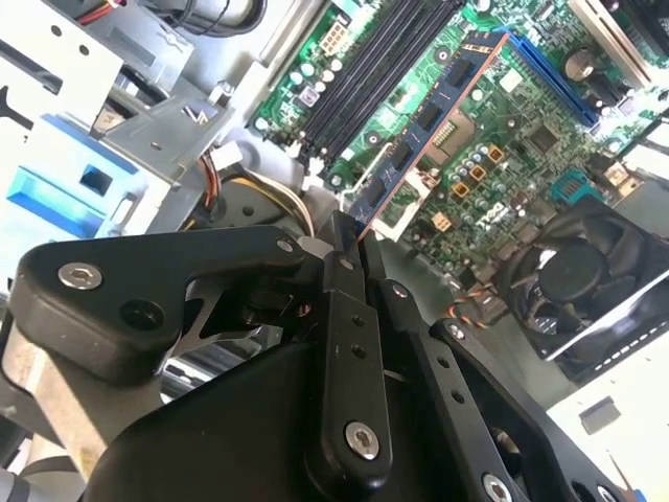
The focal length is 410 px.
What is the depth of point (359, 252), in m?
0.14
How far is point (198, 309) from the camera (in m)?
0.09
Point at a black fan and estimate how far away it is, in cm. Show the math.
Location: (575, 276)
Edge pixels: (513, 315), (635, 226)
Size in pixels = sqrt((635 - 513)^2 + (315 - 226)^2) = 151 px
True size ≈ 9.1 cm
Depth = focal length * true size / size in pixels = 410 * 9.1 / 151 = 24.7 cm
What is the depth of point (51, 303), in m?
0.06
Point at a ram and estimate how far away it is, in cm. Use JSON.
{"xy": [429, 116], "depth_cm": 14.3}
